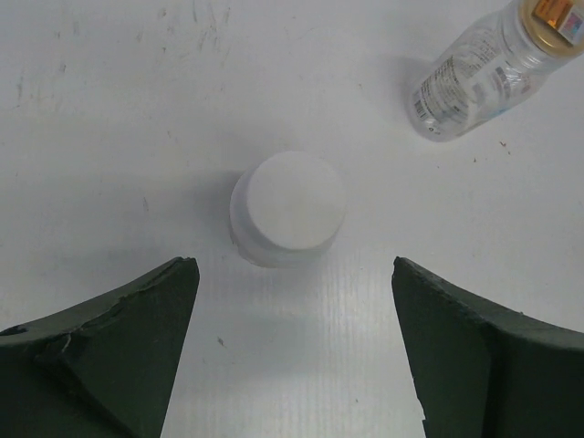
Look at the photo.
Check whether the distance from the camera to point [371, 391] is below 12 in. yes
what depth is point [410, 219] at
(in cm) It's roughly 23.5 cm from the lens.
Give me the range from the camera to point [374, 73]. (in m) 0.244 m.
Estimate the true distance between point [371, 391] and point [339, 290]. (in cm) Roughly 6.4 cm.
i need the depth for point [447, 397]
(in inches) The depth is 3.7 in.
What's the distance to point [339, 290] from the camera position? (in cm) Close to 22.0 cm.
